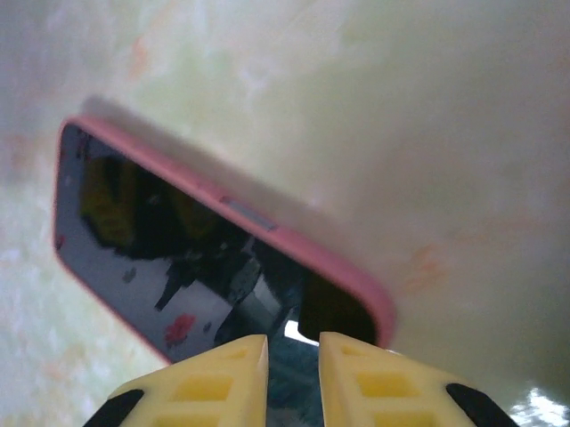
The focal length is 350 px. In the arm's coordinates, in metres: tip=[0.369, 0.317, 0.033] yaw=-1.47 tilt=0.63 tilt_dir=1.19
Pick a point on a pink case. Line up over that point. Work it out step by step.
Pink case: pixel (352, 283)
Where the gripper would land: (306, 338)
Error right in the picture ≈ 0.012 m
Error up in the picture ≈ 0.018 m
Picture right, in the arm's axes = (cos(yaw), sin(yaw)) = (cos(-1.47), sin(-1.47)) = (0.101, -0.995)
Picture up, in the arm's axes = (-sin(yaw), cos(yaw)) = (0.995, 0.101)
Move = error right × picture right + error up × picture up = 0.012 × (0.101, -0.995) + 0.018 × (0.995, 0.101) = (0.019, -0.010) m
New position = tip + move = (0.369, 0.317) + (0.019, -0.010) = (0.388, 0.307) m
Distance to move = √(0.019² + (-0.010)²) = 0.021 m
Lined up before moving (within 0.02 m)? 0.021 ≥ 0.02, so no
